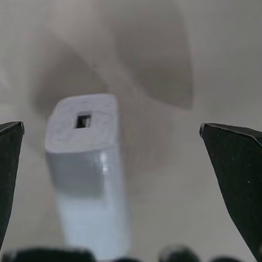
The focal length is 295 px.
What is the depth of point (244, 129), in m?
0.086
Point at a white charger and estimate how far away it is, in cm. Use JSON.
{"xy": [86, 171], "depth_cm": 9.0}
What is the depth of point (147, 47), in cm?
10.6
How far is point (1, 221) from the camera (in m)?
0.078
